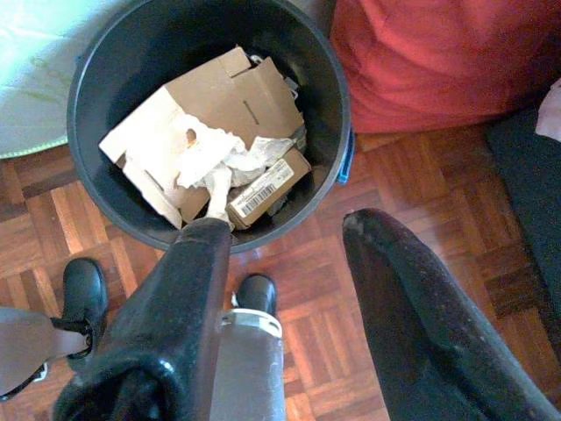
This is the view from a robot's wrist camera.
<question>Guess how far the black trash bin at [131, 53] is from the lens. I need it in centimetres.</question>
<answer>about 43.2 centimetres</answer>
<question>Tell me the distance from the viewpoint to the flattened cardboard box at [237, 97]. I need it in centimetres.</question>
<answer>about 48.7 centimetres</answer>
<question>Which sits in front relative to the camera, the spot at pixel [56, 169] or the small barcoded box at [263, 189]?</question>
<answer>the small barcoded box at [263, 189]</answer>
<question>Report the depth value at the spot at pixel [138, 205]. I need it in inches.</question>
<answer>about 16.8 inches</answer>
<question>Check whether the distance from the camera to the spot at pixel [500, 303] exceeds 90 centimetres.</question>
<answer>no</answer>
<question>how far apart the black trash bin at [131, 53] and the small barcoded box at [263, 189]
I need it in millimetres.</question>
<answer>about 231 millimetres</answer>
